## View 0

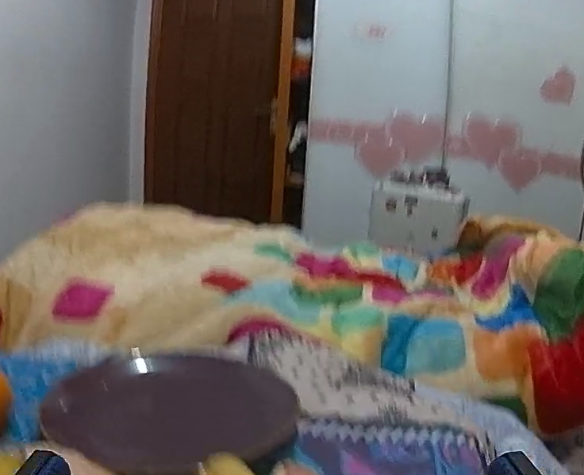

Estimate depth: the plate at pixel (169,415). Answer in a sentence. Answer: The distance from the camera to the plate at pixel (169,415) is 34 centimeters.
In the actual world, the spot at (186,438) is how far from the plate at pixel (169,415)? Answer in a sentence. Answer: Going straight from the spot at (186,438) to the plate at pixel (169,415) covers 4 centimeters.
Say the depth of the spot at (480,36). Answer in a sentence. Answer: In camera coordinates, the spot at (480,36) has a depth of 200 centimeters.
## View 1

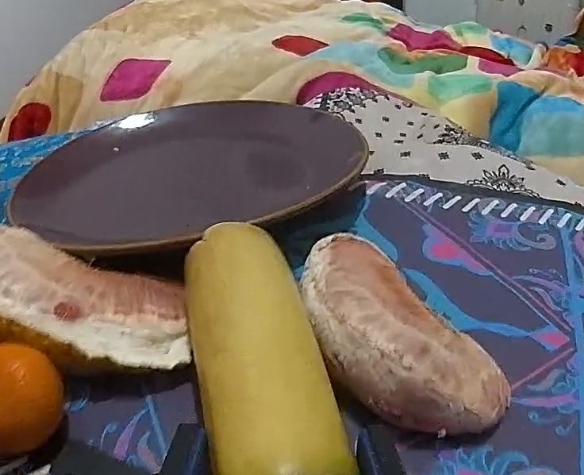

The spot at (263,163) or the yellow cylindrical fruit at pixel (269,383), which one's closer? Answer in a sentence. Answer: In this photo, of the yellow cylindrical fruit at pixel (269,383) and the spot at (263,163), the one closer to the camera is the yellow cylindrical fruit at pixel (269,383).
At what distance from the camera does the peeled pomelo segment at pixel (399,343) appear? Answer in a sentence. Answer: The peeled pomelo segment at pixel (399,343) has a depth from the camera of 13 centimeters.
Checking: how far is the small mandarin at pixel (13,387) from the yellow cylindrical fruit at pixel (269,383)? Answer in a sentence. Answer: Taking depth into account, the small mandarin at pixel (13,387) and the yellow cylindrical fruit at pixel (269,383) are 7 centimeters apart.
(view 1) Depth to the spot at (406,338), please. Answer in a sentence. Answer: The estimated depth of the spot at (406,338) from the camera is 14 centimeters.
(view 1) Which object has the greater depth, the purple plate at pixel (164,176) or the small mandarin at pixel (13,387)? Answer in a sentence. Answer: Between the purple plate at pixel (164,176) and the small mandarin at pixel (13,387), the one lying at greater depth is the purple plate.
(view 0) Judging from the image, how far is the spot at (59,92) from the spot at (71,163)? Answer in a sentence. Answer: As the crow flies, the spot at (59,92) to the spot at (71,163) is 37 centimeters.
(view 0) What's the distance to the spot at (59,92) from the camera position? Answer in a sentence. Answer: In camera coordinates, the spot at (59,92) has a depth of 205 centimeters.
